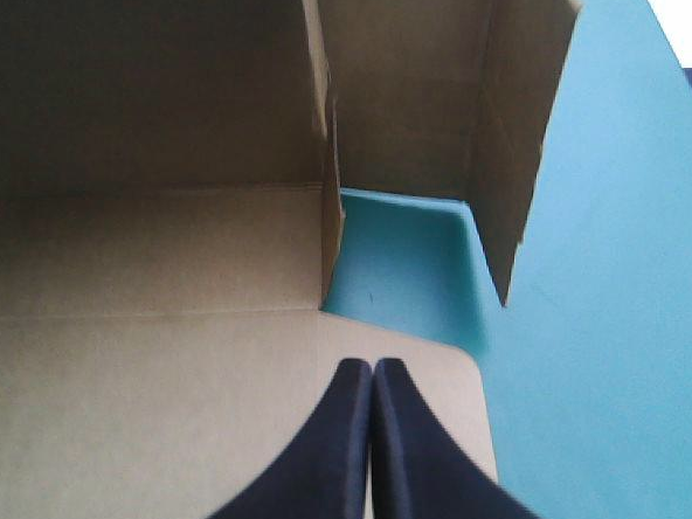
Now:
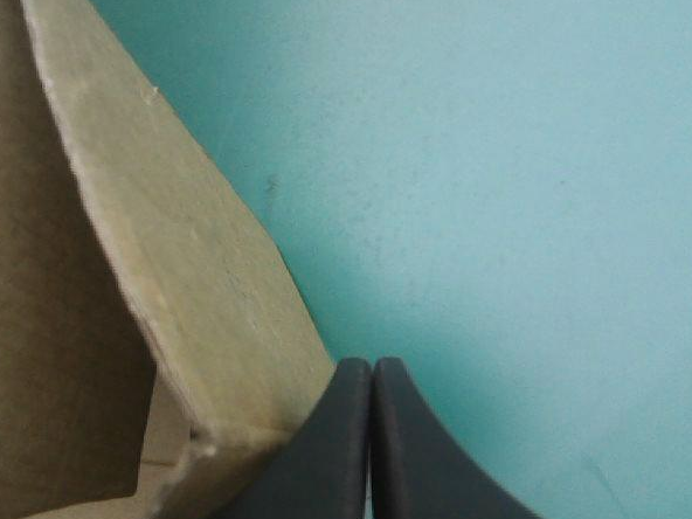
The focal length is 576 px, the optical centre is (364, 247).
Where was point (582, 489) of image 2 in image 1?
[539, 293]
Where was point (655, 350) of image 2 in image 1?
[565, 219]
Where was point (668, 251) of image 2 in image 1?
[561, 173]
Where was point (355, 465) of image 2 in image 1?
on the gripper
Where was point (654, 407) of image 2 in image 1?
[571, 247]
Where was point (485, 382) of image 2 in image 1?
[471, 243]
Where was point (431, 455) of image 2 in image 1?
on the gripper
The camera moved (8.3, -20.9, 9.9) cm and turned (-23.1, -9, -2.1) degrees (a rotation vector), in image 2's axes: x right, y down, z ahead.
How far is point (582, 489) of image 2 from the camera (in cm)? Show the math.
Same point in image 1: (539, 293)
Lens distortion: small
With the camera's turn undone = (539, 293) rotated by (23.1, 9, 2.1) degrees = (659, 58)
Parallax in y = 58 - 489 = -431 px
Pixels from centre = 58 - 247 = -189 px
Depth = (focal length * move down - pixels from centre * move ahead) / parallax = (576 * (-20.9) - (-189) * 9.9) / (-431) = (-12038.4 - (-1871.1)) / (-431) = -10167.3 / (-431) = 23.6 cm
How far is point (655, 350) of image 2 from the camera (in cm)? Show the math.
Same point in image 1: (565, 219)
Lens distortion: small
With the camera's turn undone = (565, 219) rotated by (23.1, 9, 2.1) degrees = (710, -34)
Parallax in y = -34 - 350 = -384 px
Pixels from centre = -34 - 247 = -281 px
Depth = (focal length * move down - pixels from centre * move ahead) / parallax = (576 * (-20.9) - (-281) * 9.9) / (-384) = (-12038.4 - (-2781.9)) / (-384) = -9256.5 / (-384) = 24.1 cm
